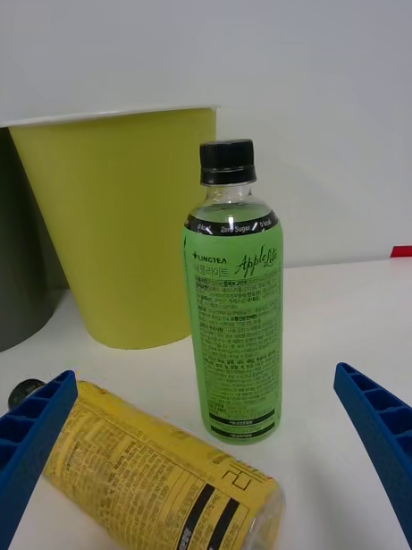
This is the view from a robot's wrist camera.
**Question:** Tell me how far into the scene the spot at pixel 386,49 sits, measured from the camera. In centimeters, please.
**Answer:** ~40.5 centimeters

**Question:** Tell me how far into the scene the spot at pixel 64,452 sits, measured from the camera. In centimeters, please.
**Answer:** ~19.6 centimeters

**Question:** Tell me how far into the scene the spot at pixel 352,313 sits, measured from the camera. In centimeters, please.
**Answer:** ~40.5 centimeters

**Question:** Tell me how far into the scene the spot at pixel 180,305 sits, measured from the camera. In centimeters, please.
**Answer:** ~36.5 centimeters

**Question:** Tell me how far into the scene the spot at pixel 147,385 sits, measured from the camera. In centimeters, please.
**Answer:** ~32.3 centimeters

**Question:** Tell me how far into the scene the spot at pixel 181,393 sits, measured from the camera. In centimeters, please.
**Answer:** ~31.2 centimeters

